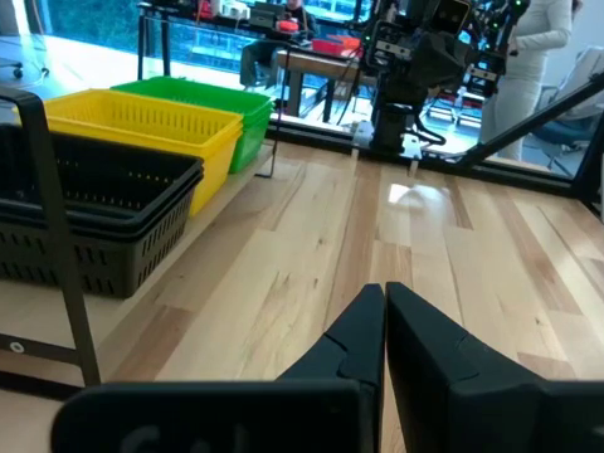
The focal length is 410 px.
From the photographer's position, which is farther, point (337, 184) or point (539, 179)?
point (539, 179)

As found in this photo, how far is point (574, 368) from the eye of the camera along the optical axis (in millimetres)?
319

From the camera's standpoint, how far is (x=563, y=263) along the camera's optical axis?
474 mm

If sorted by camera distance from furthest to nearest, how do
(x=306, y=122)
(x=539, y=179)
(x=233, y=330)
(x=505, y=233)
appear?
(x=306, y=122) > (x=539, y=179) > (x=505, y=233) > (x=233, y=330)

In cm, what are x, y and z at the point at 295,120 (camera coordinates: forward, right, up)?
(85.6, -1.2, 22.1)

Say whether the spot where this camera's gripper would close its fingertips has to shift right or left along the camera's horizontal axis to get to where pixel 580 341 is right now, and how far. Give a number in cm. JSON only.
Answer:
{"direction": "right", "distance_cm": 23.6}

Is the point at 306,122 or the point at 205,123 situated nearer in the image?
the point at 205,123

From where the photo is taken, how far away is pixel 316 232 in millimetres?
471

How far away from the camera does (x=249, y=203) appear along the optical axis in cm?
51.6

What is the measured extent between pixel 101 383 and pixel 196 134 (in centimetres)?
25.7

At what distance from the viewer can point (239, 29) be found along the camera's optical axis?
12.788ft

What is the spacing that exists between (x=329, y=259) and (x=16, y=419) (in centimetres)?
27.0

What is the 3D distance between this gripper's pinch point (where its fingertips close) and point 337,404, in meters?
0.075

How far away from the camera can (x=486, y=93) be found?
1.758 ft

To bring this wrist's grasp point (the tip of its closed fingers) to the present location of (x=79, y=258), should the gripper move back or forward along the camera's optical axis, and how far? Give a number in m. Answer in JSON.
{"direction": "forward", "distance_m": 0.138}

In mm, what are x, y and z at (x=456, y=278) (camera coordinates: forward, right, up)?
(417, 164, -55)

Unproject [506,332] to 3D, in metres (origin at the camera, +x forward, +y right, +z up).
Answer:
(0.349, 0.185, -0.096)

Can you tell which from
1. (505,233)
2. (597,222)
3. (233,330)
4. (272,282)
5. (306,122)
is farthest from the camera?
(306,122)

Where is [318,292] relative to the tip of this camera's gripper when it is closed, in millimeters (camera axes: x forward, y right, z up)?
(266, -5, -40)

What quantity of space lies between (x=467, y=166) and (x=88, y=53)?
201.28 inches

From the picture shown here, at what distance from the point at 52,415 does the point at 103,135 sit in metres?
0.200

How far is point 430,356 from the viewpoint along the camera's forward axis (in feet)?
0.211

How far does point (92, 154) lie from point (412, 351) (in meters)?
0.320

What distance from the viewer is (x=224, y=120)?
42.4 cm

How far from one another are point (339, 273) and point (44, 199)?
0.888 feet

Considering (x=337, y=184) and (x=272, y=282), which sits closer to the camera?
(x=272, y=282)

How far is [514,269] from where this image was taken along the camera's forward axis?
446mm
